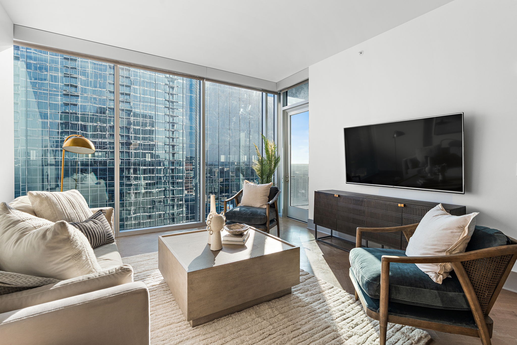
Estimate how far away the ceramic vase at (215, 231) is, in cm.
206.6
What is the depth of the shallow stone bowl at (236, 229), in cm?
231.1
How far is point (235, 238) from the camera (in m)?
2.21
